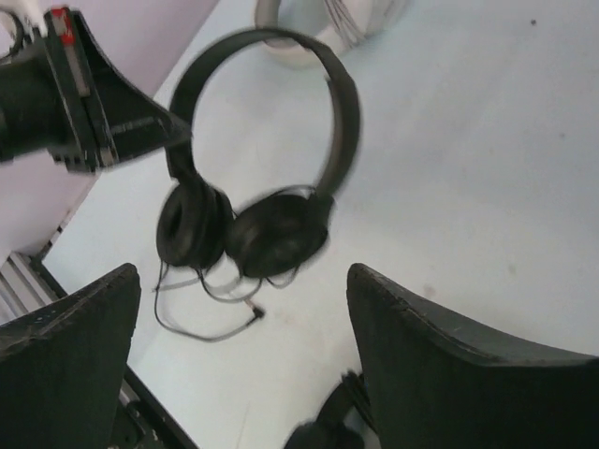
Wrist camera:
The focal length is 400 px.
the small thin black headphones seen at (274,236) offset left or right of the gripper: 2.1 centimeters to the right
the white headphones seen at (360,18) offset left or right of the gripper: 13.1 centimeters to the right
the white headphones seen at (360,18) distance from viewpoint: 44.6 centimeters
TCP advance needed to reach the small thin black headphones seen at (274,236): 7.9 centimeters
